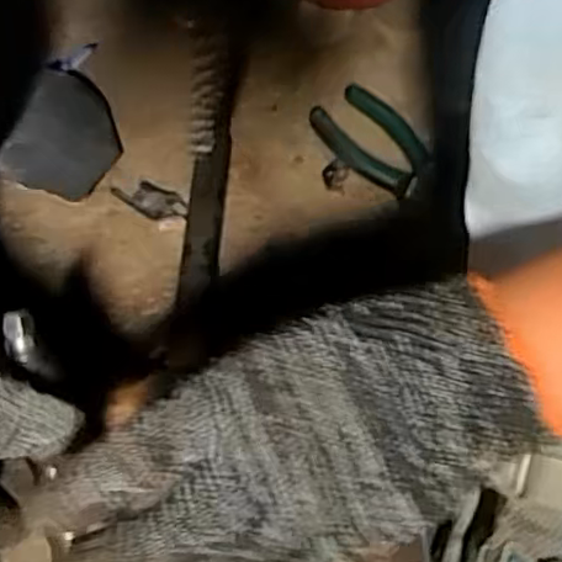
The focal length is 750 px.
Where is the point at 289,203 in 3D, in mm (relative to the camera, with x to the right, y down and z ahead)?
(6, -57, 556)

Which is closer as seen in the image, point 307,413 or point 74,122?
point 307,413

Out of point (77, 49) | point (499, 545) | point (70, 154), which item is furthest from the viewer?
point (77, 49)

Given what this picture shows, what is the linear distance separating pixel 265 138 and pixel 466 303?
383 millimetres

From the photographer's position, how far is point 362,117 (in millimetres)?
612

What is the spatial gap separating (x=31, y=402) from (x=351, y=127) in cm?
39.8

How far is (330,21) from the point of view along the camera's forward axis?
2.072 ft

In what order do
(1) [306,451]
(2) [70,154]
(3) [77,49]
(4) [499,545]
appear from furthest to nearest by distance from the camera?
1. (3) [77,49]
2. (2) [70,154]
3. (4) [499,545]
4. (1) [306,451]

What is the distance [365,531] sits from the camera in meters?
0.238

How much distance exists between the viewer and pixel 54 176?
51.9cm

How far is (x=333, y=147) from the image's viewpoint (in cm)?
58.1

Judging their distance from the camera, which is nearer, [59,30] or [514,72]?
[514,72]

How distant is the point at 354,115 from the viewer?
61.3cm

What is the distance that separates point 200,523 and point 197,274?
0.276 meters

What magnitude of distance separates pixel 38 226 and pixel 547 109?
0.392 m

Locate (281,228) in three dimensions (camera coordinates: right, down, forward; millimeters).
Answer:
(0, -38, 543)

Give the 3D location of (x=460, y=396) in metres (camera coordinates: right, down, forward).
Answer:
(0.057, 0.037, 0.240)

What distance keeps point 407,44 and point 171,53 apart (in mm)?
199

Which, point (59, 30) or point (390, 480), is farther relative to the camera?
point (59, 30)

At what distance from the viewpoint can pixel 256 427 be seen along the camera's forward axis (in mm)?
229

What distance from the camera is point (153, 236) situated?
0.532 m

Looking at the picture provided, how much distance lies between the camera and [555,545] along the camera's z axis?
1.115ft

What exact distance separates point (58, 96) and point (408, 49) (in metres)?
0.288
